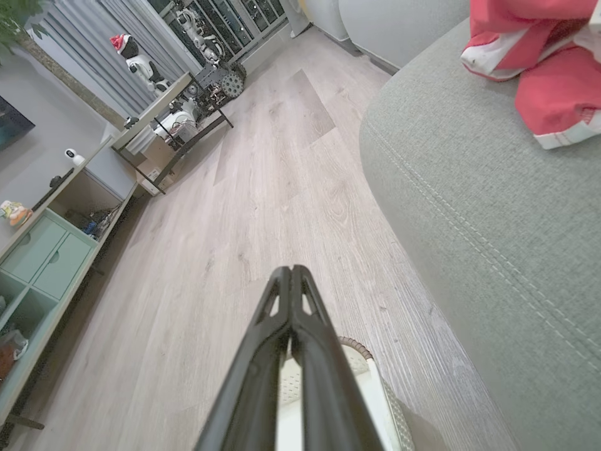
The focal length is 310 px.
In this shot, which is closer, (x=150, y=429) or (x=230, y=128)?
(x=150, y=429)

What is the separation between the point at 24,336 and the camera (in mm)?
1371

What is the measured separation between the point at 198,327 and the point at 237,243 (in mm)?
324

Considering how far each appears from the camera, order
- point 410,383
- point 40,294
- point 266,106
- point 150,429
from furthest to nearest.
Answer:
point 266,106 > point 40,294 > point 150,429 > point 410,383

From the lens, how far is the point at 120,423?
2.883 feet

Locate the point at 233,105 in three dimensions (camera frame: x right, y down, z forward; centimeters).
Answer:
(-60.5, -107.8, 278.7)

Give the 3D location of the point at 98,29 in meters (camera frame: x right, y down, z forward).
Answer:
(-1.938, -1.889, 2.871)

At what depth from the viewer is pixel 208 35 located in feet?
9.330

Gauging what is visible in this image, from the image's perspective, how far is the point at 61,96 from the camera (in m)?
2.479

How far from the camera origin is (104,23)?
2869 mm

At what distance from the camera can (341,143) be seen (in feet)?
3.789

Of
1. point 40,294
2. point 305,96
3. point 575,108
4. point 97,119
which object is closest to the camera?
point 575,108

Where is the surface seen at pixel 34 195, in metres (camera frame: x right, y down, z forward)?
(-1.687, -0.189, 1.893)

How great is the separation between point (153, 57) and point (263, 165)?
2.580 m

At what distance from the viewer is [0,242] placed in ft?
5.260

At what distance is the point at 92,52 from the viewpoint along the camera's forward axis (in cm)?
292.1

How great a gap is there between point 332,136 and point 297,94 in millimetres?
767

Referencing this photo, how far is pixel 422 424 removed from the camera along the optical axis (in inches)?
18.32

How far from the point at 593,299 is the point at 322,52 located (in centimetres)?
233.4

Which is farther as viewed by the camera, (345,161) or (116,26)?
(116,26)

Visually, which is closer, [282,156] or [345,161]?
[345,161]

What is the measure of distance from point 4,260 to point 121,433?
3.379 ft

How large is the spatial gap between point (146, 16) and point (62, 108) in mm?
1291
